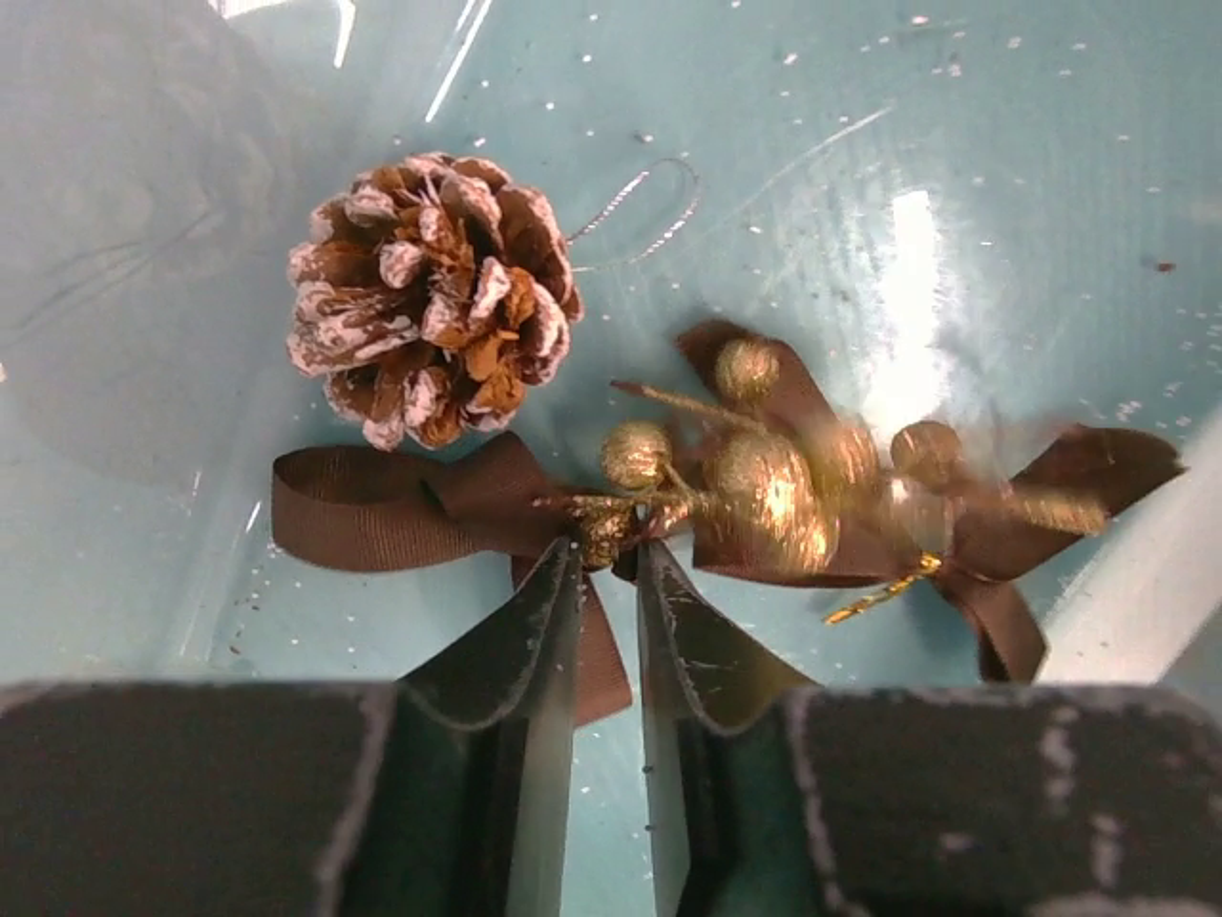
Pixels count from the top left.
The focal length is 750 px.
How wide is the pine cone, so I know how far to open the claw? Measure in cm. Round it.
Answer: 4cm.
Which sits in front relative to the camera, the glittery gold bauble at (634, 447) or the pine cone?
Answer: The pine cone.
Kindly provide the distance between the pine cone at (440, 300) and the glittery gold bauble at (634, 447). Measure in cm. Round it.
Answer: 5cm.
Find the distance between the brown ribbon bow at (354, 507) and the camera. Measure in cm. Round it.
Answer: 14cm.
